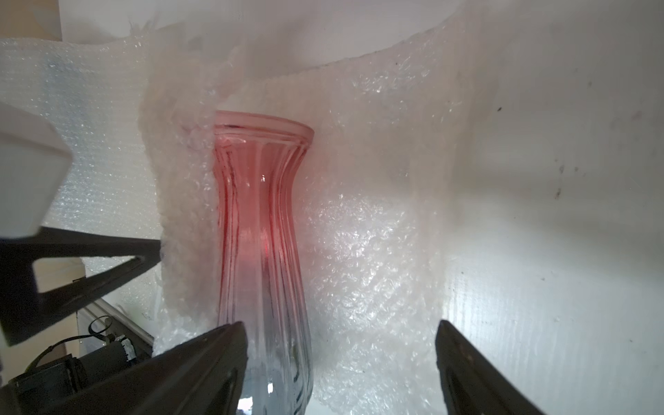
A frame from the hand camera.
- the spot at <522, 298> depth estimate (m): 0.140
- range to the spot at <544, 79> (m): 0.126
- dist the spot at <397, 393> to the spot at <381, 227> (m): 0.123
